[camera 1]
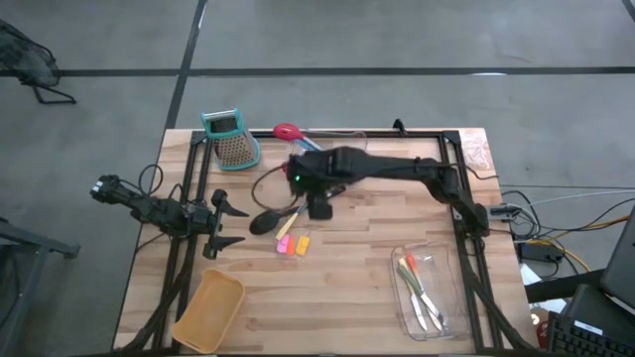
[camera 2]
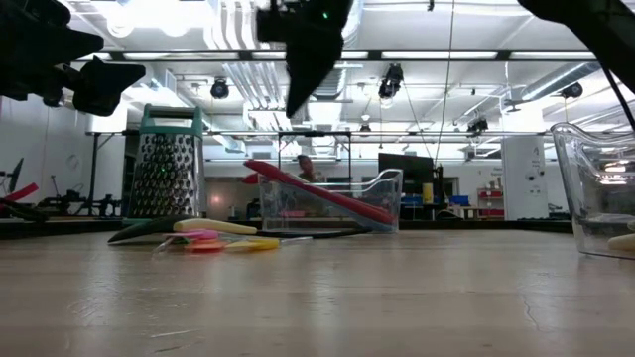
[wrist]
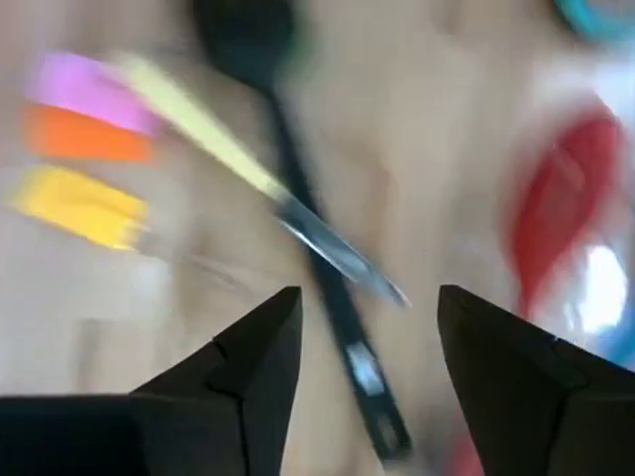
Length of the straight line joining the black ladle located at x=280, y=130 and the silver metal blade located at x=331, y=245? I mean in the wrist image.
About 7.9 centimetres.
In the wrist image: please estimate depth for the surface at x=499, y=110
About 30.3 centimetres.
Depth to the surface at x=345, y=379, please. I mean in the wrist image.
About 28.2 centimetres.
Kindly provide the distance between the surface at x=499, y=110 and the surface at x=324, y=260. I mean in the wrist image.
About 16.8 centimetres.
